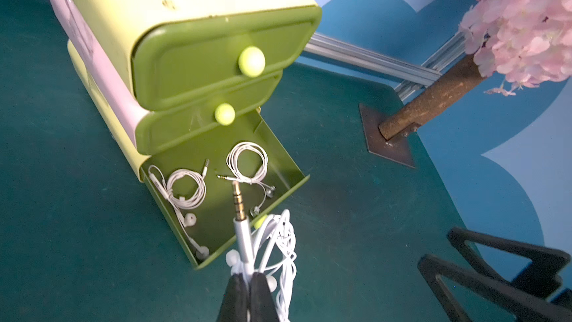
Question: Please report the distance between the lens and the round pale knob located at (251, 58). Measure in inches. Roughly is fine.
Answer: approx. 7 inches

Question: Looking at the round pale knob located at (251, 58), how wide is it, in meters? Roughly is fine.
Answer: approx. 0.02 meters

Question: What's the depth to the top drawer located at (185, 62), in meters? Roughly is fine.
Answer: approx. 0.15 meters

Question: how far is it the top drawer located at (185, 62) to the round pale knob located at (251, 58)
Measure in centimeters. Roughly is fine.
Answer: approx. 6 centimeters

